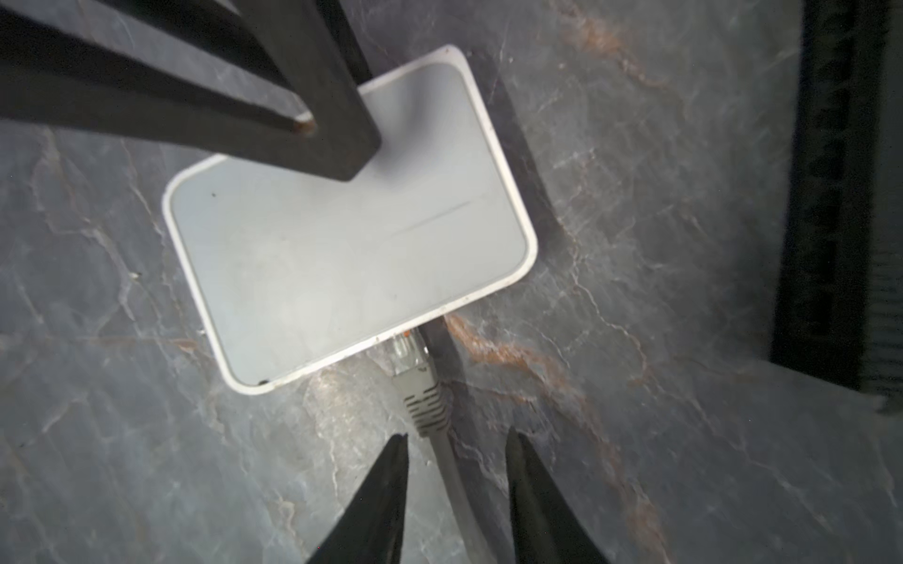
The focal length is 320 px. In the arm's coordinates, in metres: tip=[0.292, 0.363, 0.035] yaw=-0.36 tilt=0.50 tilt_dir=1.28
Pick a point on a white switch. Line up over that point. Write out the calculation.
White switch: pixel (342, 245)
Where the gripper would land: (455, 420)
Error right in the picture: about -0.033 m
Error up in the picture: about 0.058 m
Picture right, in the arm's axes = (cos(yaw), sin(yaw)) = (cos(-0.36), sin(-0.36)) = (0.936, -0.352)
Picture up, in the arm's axes = (-sin(yaw), cos(yaw)) = (0.352, 0.936)
Move = error right * picture right + error up * picture up = -0.033 * (0.936, -0.352) + 0.058 * (0.352, 0.936) = (-0.010, 0.066) m
New position = tip + move = (0.292, 0.363) + (-0.010, 0.066) = (0.282, 0.429) m
Length of the move = sqrt((-0.010)^2 + 0.066^2) = 0.067 m
Already lined up (within 0.02 m)? 0.067 >= 0.02, so no
